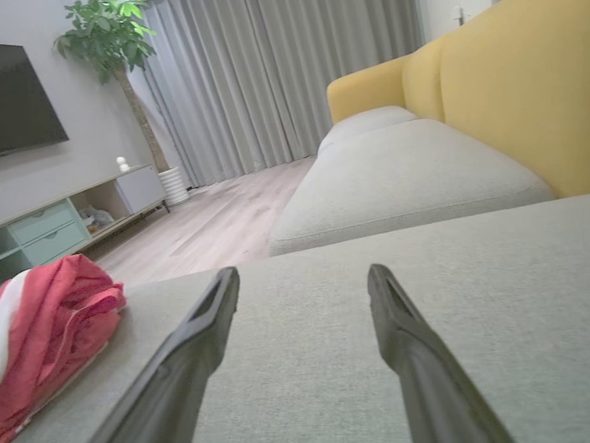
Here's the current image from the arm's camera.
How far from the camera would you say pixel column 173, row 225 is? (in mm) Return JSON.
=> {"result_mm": 2615}
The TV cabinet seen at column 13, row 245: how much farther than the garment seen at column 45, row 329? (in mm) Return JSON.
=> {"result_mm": 1511}
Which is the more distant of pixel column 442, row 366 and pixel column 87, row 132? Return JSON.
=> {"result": "pixel column 87, row 132"}
